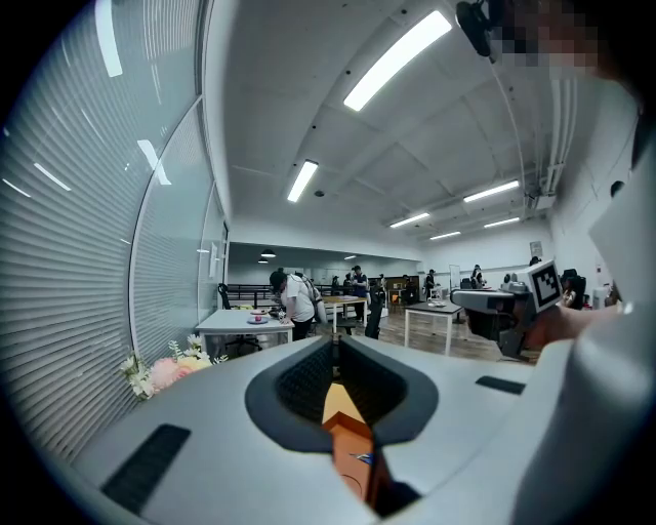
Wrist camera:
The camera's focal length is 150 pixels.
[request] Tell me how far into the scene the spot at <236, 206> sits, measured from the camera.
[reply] 345cm.
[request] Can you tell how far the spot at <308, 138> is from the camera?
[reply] 239cm.
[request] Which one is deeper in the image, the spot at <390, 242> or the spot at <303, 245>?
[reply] The spot at <390, 242>.
